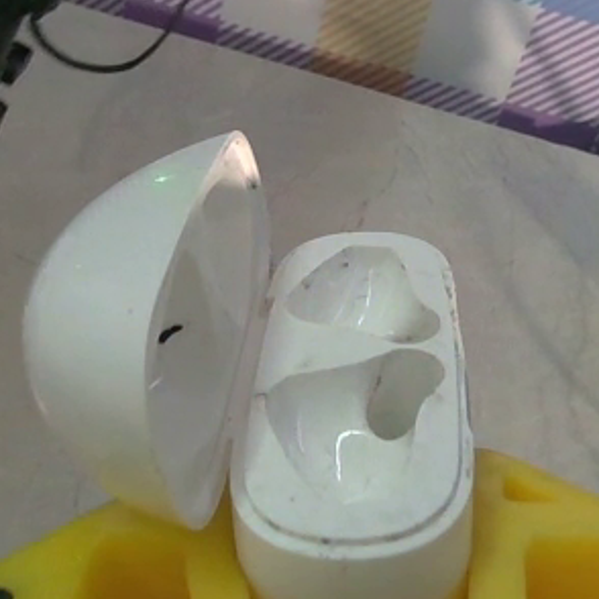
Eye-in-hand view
Is the charging case more than 19 millimetres in width?
1) Yes 2) No
1
In the actual world, the charging case at 192,371 is how far from the lid at 143,337, in mm?
14 millimetres.
